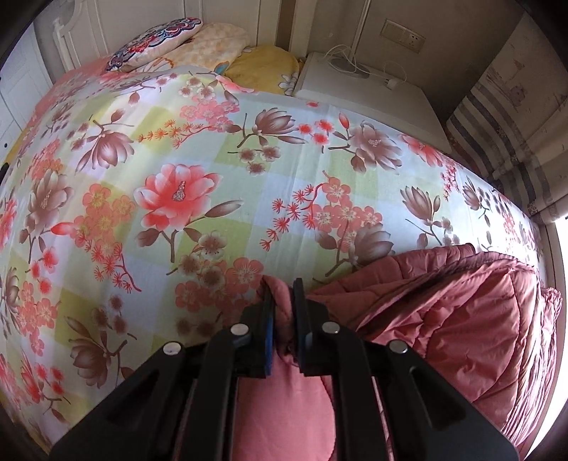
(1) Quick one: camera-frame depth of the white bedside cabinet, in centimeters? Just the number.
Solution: 54
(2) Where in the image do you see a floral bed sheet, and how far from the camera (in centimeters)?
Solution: (199, 184), 19 cm
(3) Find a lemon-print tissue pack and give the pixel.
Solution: not in this picture
